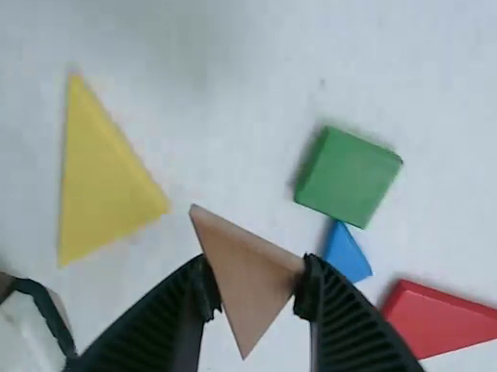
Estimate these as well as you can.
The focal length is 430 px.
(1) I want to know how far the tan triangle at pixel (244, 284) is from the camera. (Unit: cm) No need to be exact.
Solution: 13 centimetres
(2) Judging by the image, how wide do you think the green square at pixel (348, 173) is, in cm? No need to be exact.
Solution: 4 centimetres
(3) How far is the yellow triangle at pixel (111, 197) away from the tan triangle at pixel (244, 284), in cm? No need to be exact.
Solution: 10 centimetres
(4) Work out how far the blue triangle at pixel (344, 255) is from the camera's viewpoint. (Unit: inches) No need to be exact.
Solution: 8 inches
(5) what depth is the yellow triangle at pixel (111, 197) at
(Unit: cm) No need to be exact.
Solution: 20 centimetres
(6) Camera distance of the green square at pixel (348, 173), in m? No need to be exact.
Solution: 0.18 metres
